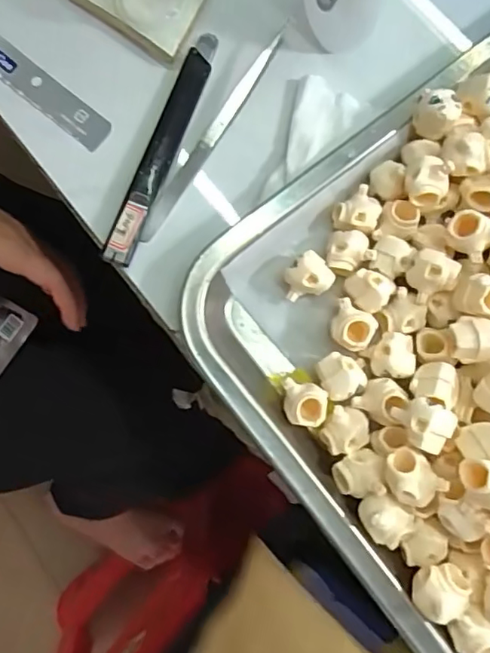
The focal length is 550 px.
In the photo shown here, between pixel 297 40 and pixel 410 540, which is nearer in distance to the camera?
pixel 410 540

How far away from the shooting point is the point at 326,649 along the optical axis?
1.033 ft

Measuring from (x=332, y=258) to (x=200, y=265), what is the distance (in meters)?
0.064

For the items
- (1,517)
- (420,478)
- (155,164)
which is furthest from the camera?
(1,517)

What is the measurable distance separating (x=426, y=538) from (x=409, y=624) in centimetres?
3.5

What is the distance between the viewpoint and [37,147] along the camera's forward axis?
0.267 metres

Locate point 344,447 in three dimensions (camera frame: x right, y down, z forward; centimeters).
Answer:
(4.3, 5.2, 25.6)

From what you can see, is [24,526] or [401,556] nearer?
[401,556]

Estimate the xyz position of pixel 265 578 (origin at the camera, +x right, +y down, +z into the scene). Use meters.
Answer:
(0.011, 0.147, 0.346)

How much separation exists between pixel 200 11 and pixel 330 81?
79 millimetres

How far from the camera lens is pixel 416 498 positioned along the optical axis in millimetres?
239

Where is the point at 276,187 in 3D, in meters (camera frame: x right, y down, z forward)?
(0.015, -0.070, 0.270)

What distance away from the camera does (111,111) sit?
27.2 cm

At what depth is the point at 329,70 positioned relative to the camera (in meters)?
0.287

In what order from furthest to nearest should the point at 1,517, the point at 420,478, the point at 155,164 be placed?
the point at 1,517, the point at 155,164, the point at 420,478

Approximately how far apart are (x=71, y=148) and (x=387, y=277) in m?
0.170

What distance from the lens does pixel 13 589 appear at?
3.039 feet

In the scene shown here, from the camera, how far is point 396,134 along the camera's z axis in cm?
27.2

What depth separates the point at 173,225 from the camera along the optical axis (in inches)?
10.61

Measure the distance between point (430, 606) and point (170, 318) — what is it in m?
0.162

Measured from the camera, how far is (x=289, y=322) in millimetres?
274

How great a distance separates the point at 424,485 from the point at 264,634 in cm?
16.3
